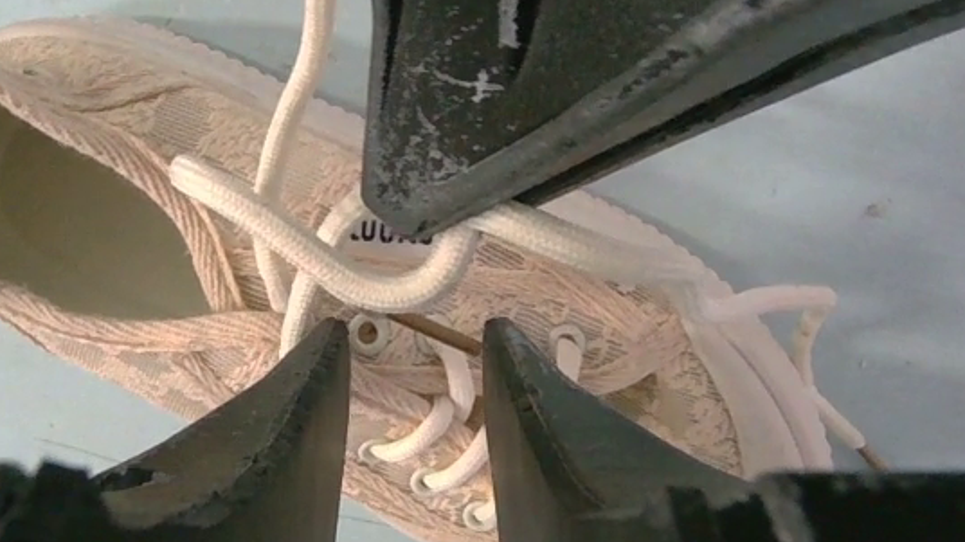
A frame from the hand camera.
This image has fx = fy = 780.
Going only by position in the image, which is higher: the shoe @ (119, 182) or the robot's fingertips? The shoe @ (119, 182).
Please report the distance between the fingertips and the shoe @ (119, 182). 7.0 cm.
